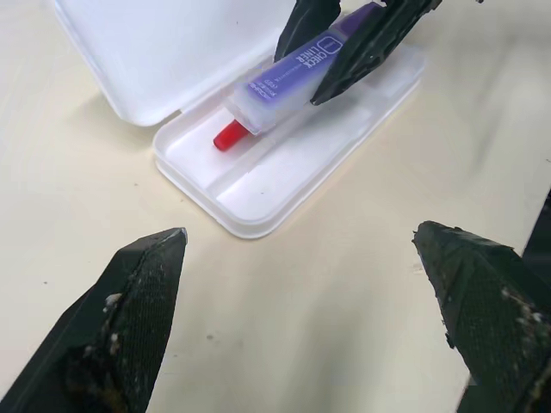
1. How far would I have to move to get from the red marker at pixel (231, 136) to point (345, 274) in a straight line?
10.4 cm
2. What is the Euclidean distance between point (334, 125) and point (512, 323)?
17.9 cm
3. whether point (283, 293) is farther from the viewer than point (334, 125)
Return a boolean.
false
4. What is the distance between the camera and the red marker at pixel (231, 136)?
20.6 cm
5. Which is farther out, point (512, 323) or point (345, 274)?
point (345, 274)
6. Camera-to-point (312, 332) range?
16.5 cm
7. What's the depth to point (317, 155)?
21.2 cm
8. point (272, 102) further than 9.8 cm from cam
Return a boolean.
true
